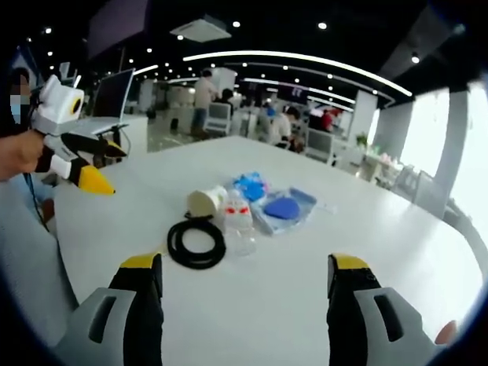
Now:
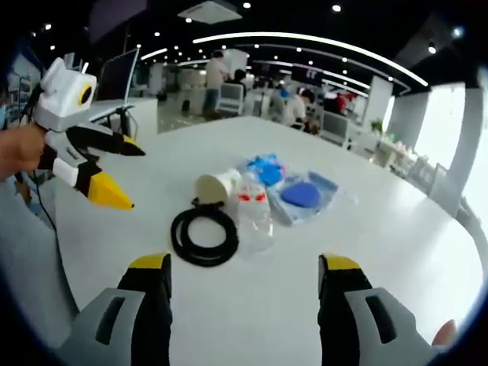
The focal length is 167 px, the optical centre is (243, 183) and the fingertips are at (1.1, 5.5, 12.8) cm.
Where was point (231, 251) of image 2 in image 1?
[220, 256]
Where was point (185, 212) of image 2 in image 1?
[179, 224]
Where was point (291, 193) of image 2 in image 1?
[272, 207]
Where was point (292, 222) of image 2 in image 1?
[273, 232]
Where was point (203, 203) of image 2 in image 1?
[195, 216]
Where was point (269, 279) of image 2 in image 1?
[254, 280]
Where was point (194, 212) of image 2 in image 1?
[187, 224]
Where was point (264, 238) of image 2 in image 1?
[247, 244]
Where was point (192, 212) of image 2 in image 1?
[185, 224]
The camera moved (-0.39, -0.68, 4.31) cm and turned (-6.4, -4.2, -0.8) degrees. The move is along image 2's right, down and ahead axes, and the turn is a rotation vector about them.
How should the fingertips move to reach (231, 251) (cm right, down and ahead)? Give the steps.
Match in image 1: (220, 256)
Lens distortion: too large to triangulate
Depth ≈ 23.3 cm
Right of the camera ≈ -1.7 cm
Down from the camera ≈ 10.1 cm
From the fingertips = (right, down, depth) − fingertips = (-1.7, 10.1, 23.3) − (1.1, 5.5, 12.8) = (-2.8, 4.6, 10.5) cm
Between the fingers? no
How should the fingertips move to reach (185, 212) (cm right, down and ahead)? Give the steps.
Match in image 1: (179, 224)
Lens distortion: small
With the camera's turn undone = (179, 224) rotated by (6.4, 4.2, 0.8) degrees = (193, 203)
Shift in y = 203 − 212 = -9 px, too small to triangulate
Depth ≈ 27.2 cm
Right of the camera ≈ -9.8 cm
Down from the camera ≈ 5.0 cm
From the fingertips = (right, down, depth) − fingertips = (-9.8, 5.0, 27.2) − (1.1, 5.5, 12.8) = (-10.9, -0.5, 14.4) cm
Between the fingers? no
